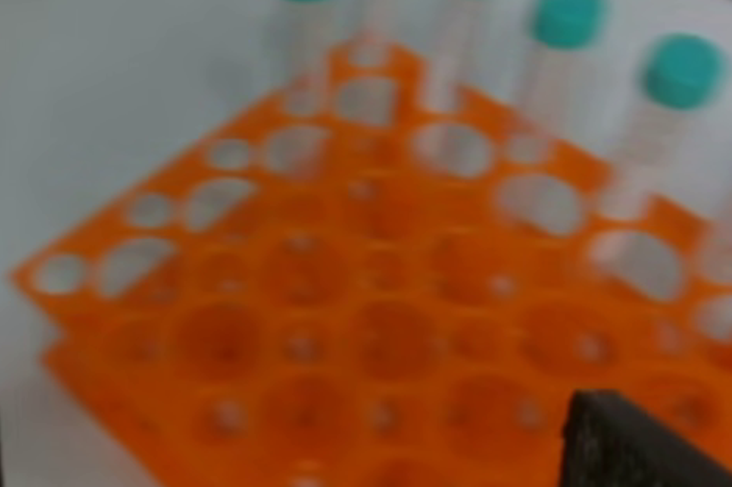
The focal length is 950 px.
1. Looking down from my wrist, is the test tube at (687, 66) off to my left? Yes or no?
no
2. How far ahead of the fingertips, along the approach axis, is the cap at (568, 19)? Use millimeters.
roughly 177 millimeters
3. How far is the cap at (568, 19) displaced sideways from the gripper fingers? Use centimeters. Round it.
right by 10 centimeters
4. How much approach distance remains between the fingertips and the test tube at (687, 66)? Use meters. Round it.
roughly 0.16 meters
